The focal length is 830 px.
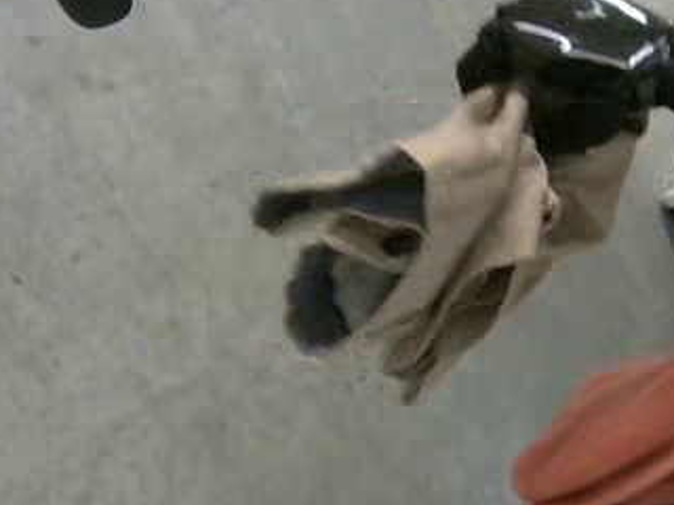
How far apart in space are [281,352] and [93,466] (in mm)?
229

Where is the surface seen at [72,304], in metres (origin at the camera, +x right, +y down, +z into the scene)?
(-0.225, 0.043, 0.738)

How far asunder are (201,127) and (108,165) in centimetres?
12.7

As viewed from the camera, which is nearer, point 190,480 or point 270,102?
point 190,480

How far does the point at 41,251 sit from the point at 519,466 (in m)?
0.436

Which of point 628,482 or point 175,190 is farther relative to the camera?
point 175,190

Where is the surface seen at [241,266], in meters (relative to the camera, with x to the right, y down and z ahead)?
(-0.097, 0.013, 0.872)

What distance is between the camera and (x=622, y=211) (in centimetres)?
150.9

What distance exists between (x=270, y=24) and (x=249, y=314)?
38.4cm

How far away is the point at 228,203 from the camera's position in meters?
0.889

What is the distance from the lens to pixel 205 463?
0.770 m

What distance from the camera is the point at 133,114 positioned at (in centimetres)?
84.4

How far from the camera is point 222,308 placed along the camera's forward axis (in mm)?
841

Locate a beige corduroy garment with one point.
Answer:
[441, 226]

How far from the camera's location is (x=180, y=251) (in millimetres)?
828

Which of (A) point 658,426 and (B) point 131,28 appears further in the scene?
(B) point 131,28

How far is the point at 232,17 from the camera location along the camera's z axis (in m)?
0.986

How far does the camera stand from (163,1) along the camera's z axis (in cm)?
92.0
